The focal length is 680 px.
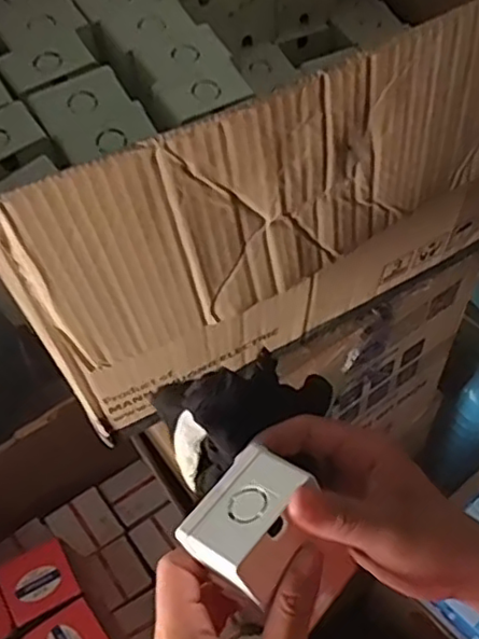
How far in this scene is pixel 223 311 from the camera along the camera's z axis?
477 mm

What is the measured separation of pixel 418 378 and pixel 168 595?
1.904 ft

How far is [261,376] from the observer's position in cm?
38.8

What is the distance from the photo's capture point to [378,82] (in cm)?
41.9

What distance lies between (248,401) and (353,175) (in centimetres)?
18.1

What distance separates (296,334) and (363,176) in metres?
0.186

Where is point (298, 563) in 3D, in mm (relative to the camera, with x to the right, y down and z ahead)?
(30, 124, 328)

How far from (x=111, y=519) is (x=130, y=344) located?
1003 mm

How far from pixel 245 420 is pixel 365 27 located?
524mm

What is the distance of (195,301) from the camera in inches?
18.20

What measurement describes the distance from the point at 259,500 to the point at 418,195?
0.934ft

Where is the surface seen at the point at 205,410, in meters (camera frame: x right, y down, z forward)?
(-0.017, 0.049, 0.358)

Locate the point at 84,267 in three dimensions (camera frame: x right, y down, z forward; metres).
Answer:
(-0.085, -0.025, 0.409)

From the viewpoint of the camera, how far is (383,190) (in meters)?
0.487

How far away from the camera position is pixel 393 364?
768mm

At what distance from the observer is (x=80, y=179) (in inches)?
14.67

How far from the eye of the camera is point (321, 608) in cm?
37.7

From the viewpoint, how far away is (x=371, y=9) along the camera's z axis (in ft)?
2.477
